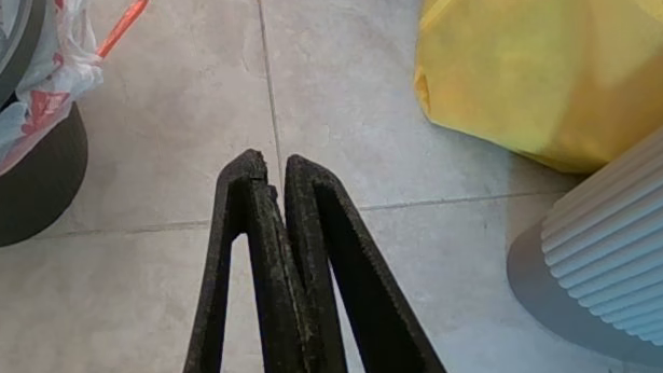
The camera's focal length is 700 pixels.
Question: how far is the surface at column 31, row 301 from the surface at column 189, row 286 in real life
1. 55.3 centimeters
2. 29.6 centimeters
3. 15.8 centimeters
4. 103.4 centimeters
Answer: 3

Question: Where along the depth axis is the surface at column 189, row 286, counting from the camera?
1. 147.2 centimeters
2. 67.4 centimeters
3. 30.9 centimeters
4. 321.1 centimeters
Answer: 2

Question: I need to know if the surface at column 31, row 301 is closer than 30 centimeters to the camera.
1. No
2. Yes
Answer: 1

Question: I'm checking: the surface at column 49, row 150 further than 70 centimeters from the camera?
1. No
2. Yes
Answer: 1

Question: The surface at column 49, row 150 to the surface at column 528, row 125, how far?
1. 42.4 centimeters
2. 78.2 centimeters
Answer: 1

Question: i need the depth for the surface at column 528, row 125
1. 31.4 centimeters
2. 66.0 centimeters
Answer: 2

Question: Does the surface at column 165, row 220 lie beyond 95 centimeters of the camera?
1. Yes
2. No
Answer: 2

